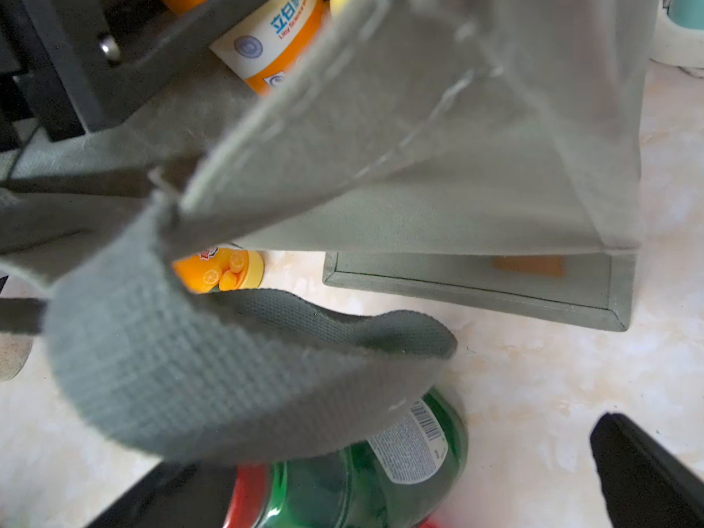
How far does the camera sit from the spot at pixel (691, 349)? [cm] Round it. 22 centimetres.
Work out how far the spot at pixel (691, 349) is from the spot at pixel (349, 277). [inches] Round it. 10 inches.
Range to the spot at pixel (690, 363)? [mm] 215 millimetres.
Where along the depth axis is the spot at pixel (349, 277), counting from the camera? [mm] 357 millimetres.
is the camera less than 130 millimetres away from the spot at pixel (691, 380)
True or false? False.
